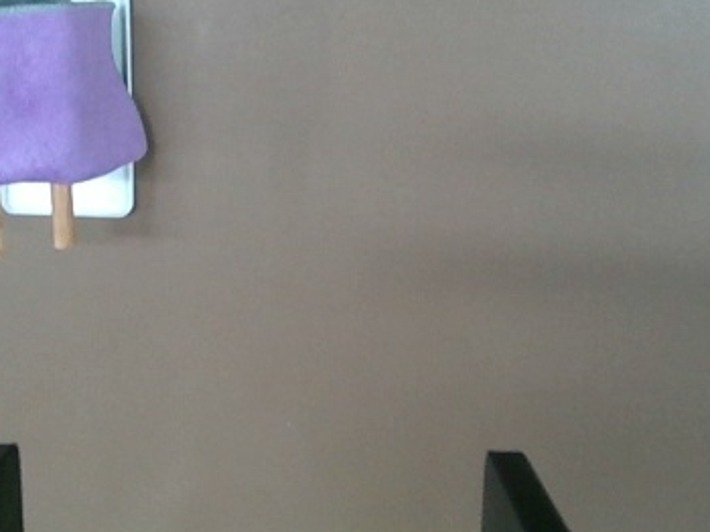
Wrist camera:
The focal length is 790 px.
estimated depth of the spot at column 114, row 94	53 centimetres
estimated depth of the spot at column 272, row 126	60 centimetres
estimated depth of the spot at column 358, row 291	64 centimetres
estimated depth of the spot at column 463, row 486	70 centimetres
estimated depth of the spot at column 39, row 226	62 centimetres
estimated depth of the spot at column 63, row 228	52 centimetres
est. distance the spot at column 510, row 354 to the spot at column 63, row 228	37 centimetres
